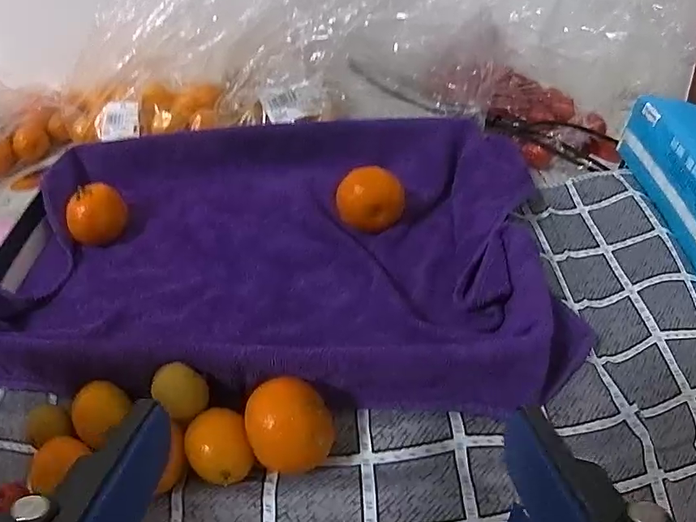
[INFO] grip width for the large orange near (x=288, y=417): 3.5 cm
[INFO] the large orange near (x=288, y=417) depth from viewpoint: 19.3 cm
